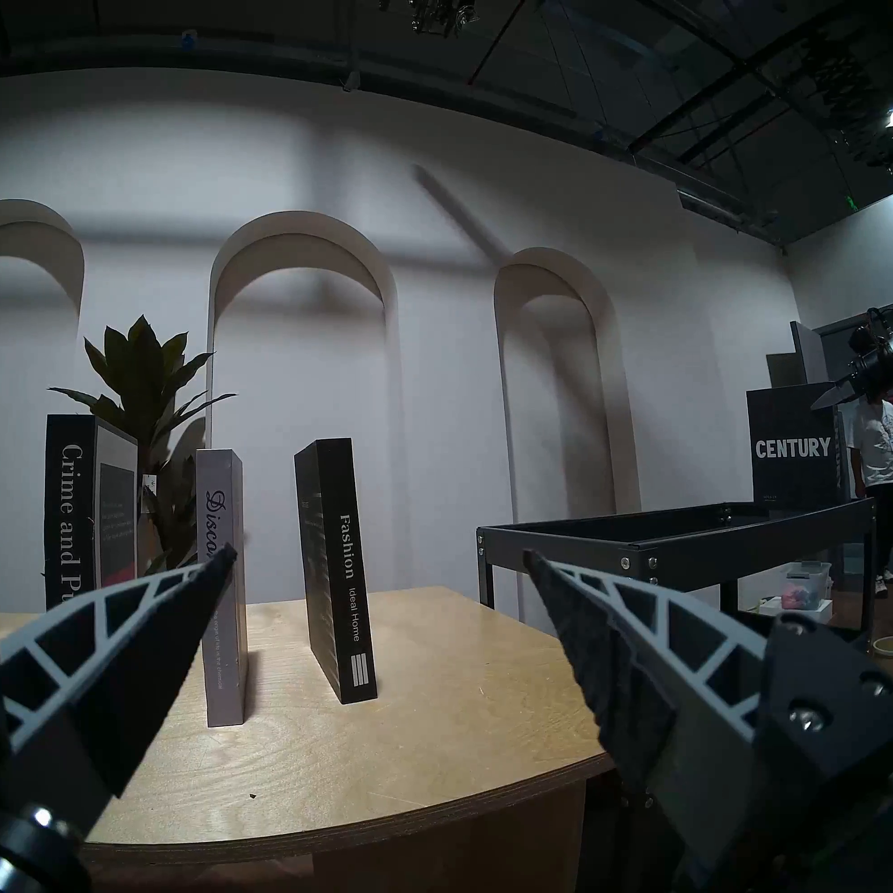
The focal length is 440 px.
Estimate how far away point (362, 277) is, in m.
2.102
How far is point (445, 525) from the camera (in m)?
1.846
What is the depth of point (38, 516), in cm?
153.9
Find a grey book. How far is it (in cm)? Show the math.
Location: (215, 466)
Opposite edges: (218, 449), (225, 725)
Apparent span = sqrt((225 - 218)**2 + (725 - 449)**2) = 276 px
Real span ~ 23.8 cm
Distance from the camera = focal length * real span / apparent span = 440 * 23.8 / 276 = 37.9 cm
